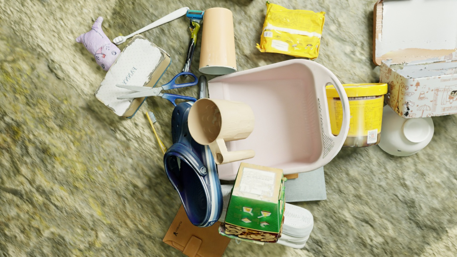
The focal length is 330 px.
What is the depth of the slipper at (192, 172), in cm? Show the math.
Opposite edges: (174, 108), (215, 222)
Real size parallel to the image plane ≈ 23.6 cm
Apparent size = √((215 − 174)² + (222 − 108)²) = 121 px
Depth = focal length × real size ÷ apparent size = 330 × 23.6 ÷ 121 = 64.4 cm
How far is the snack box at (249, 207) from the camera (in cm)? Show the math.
Opposite edges: (262, 166), (249, 240)
Real size parallel to the image plane ≈ 13.7 cm
Apparent size = √((262 − 249)² + (240 − 166)²) = 75 px
Depth = focal length × real size ÷ apparent size = 330 × 13.7 ÷ 75 = 60.3 cm
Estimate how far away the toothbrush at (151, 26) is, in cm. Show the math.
Opposite edges: (113, 42), (189, 8)
Real size parallel to the image plane ≈ 17.9 cm
Apparent size = √((189 − 113)² + (42 − 8)²) = 83 px
Depth = focal length × real size ÷ apparent size = 330 × 17.9 ÷ 83 = 71.2 cm
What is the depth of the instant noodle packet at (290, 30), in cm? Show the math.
Opposite edges: (263, 25), (321, 36)
Real size parallel to the image plane ≈ 12.2 cm
Apparent size = √((321 − 263)² + (36 − 25)²) = 59 px
Depth = focal length × real size ÷ apparent size = 330 × 12.2 ÷ 59 = 68.2 cm
